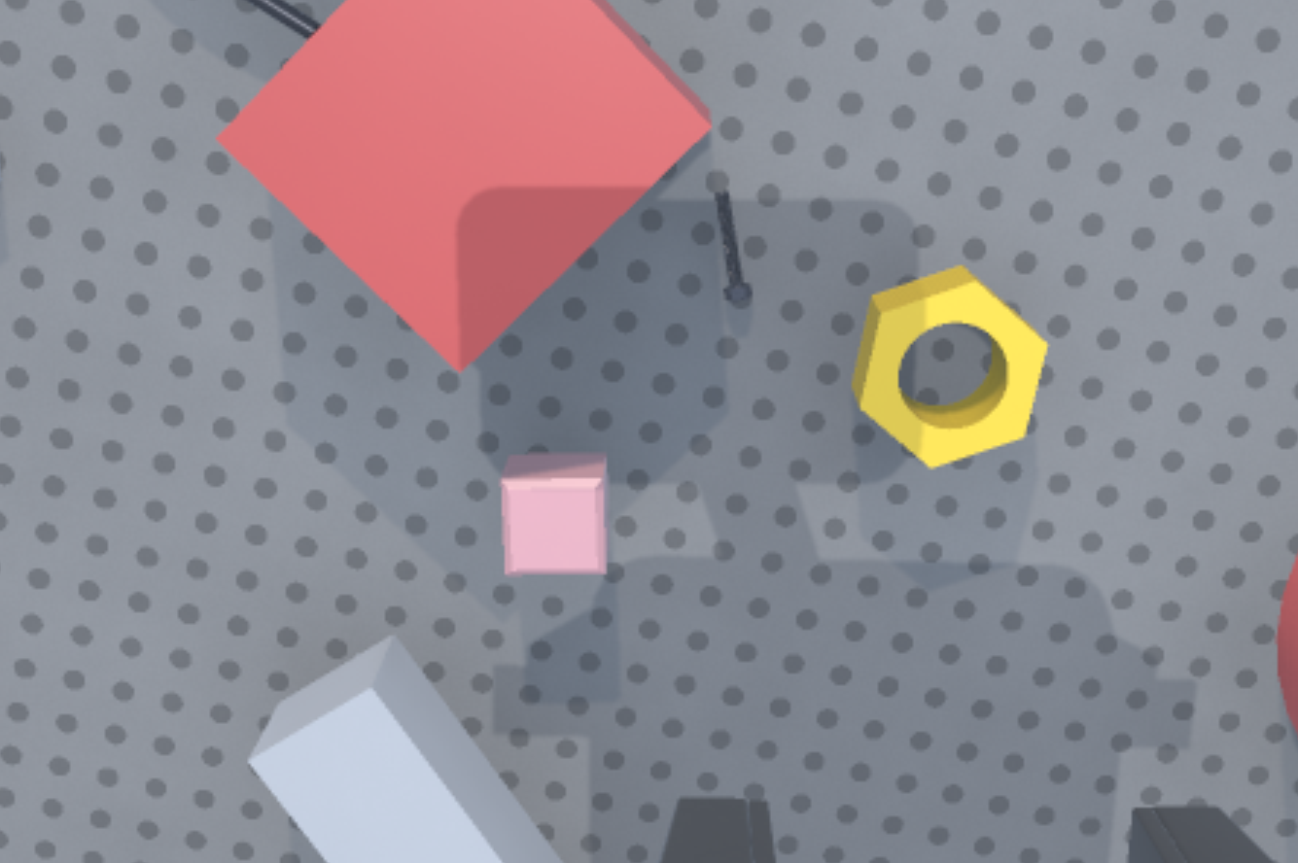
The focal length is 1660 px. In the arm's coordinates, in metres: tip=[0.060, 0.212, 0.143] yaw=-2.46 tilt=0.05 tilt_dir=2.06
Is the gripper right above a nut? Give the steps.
Nut: pixel (969, 415)
Where the gripper would land: (812, 395)
Offset right in the image ≈ 0.029 m
Offset up in the image ≈ -0.001 m
Image right, in the arm's axes = (cos(yaw), sin(yaw)) = (cos(-2.46), sin(-2.46)) = (-0.777, -0.630)
Image up, in the arm's axes = (-sin(yaw), cos(yaw)) = (0.630, -0.777)
Move = offset right × image right + offset up × image up = 0.029 × (-0.777, -0.630) + (-0.001) × (0.630, -0.777) = (-0.023, -0.017) m
Goal = tip + move = (0.060, 0.212) + (-0.023, -0.017) = (0.037, 0.195) m
Distance to move = √((-0.023)² + (-0.017)²) = 0.029 m
Lined up (within 0.02 m)? 0.029 ≥ 0.02, so no
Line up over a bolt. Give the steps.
Bolt: pixel (730, 252)
Where the gripper would land: (812, 395)
Offset right in the image ≈ -0.018 m
Offset up in the image ≈ 0.029 m
Image right, in the arm's axes = (cos(yaw), sin(yaw)) = (cos(-2.46), sin(-2.46)) = (-0.777, -0.630)
Image up, in the arm's axes = (-sin(yaw), cos(yaw)) = (0.630, -0.777)
Move = offset right × image right + offset up × image up = -0.018 × (-0.777, -0.630) + 0.029 × (0.630, -0.777) = (0.032, -0.011) m
Goal = tip + move = (0.060, 0.212) + (0.032, -0.011) = (0.092, 0.201) m
Distance to move = √(0.032² + (-0.011)²) = 0.034 m
Lined up before moving (within 0.02 m)? 0.034 ≥ 0.02, so no
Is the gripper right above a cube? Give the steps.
Cube: pixel (555, 514)
Where the gripper would land: (812, 395)
Offset right in the image ≈ -0.050 m
Offset up in the image ≈ -0.020 m
Image right, in the arm's axes = (cos(yaw), sin(yaw)) = (cos(-2.46), sin(-2.46)) = (-0.777, -0.630)
Image up, in the arm's axes = (-sin(yaw), cos(yaw)) = (0.630, -0.777)
Move = offset right × image right + offset up × image up = -0.050 × (-0.777, -0.630) + (-0.020) × (0.630, -0.777) = (0.026, 0.047) m
Goal = tip + move = (0.060, 0.212) + (0.026, 0.047) = (0.086, 0.259) m
Distance to move = √(0.026² + 0.047²) = 0.054 m
Lined up (within 0.02 m)? 0.054 ≥ 0.02, so no
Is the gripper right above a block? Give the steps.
Block: pixel (468, 120)
Where the gripper would land: (812, 395)
Offset right in the image ≈ -0.064 m
Offset up in the image ≈ 0.054 m
Image right, in the arm's axes = (cos(yaw), sin(yaw)) = (cos(-2.46), sin(-2.46)) = (-0.777, -0.630)
Image up, in the arm's axes = (-sin(yaw), cos(yaw)) = (0.630, -0.777)
Move = offset right × image right + offset up × image up = -0.064 × (-0.777, -0.630) + 0.054 × (0.630, -0.777) = (0.084, -0.002) m
Goal = tip + move = (0.060, 0.212) + (0.084, -0.002) = (0.144, 0.210) m
Distance to move = √(0.084² + (-0.002)²) = 0.084 m
Lined up (within 0.02 m)? 0.084 ≥ 0.02, so no
